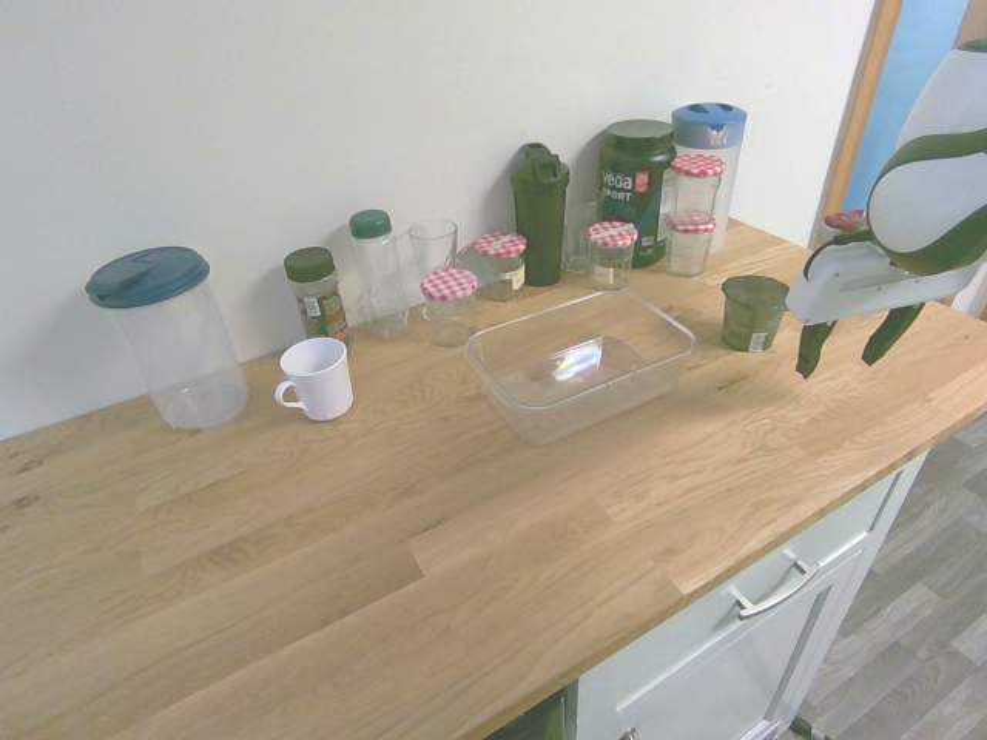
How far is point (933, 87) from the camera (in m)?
0.490
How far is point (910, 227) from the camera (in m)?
0.433
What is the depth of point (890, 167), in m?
0.453
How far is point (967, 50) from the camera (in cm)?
47.4
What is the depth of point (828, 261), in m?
0.577
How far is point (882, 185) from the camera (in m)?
0.453
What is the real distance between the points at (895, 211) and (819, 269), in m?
0.143
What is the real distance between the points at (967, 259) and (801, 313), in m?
0.191
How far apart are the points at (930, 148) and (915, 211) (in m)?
0.044
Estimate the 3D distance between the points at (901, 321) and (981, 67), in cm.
28.3
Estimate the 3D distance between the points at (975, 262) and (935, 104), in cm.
15.2
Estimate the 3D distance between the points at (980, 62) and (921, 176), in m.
0.124
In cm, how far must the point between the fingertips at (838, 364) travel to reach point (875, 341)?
4.7
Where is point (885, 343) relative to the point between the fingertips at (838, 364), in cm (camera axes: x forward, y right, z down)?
-2.5, 4.1, -2.4
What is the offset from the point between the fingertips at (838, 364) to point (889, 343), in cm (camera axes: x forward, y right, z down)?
-2.5, 4.4, -2.4
